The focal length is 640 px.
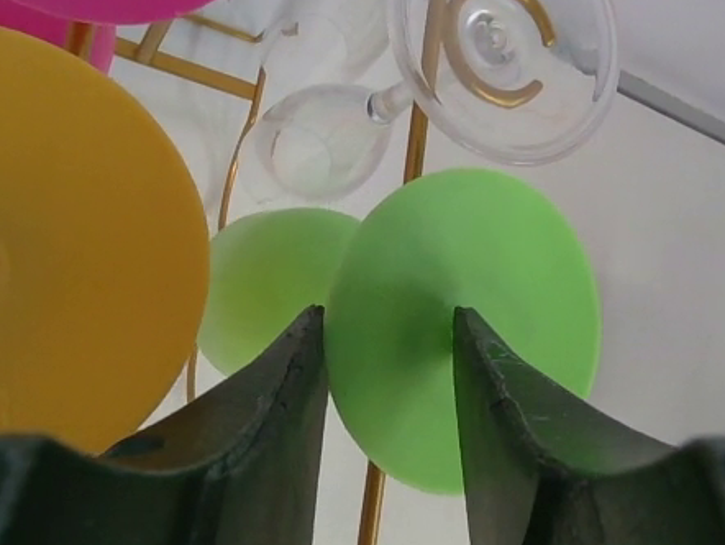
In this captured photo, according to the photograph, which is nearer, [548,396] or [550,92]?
[548,396]

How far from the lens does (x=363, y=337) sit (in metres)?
0.14

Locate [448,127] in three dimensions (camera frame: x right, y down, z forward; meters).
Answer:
(0.021, -0.035, 0.152)

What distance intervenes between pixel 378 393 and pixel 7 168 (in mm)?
81

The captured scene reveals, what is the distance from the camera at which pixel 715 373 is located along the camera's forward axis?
0.68 m

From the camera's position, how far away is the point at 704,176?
69.1 cm

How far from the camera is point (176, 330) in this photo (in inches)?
4.59

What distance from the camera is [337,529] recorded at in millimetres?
490

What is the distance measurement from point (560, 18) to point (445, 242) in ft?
0.24

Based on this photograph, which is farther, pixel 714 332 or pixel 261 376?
pixel 714 332

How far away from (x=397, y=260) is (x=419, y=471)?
46mm

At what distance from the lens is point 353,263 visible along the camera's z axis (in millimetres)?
135

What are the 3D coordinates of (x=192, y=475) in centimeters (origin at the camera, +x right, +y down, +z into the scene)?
(-1.3, 1.6, 5.2)

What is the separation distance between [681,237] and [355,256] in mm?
637

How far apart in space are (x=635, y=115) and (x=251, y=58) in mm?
410

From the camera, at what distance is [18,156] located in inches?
4.16

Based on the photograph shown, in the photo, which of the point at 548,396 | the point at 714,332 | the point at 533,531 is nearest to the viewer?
the point at 533,531

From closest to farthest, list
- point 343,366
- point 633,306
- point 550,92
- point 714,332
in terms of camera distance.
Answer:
point 343,366, point 550,92, point 633,306, point 714,332

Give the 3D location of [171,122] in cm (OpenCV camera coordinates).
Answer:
(-13.4, -10.6, 45.2)

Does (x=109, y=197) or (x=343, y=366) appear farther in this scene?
(x=343, y=366)

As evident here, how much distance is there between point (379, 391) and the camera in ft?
0.45

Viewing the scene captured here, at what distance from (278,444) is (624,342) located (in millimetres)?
607

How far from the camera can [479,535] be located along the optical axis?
0.322 ft
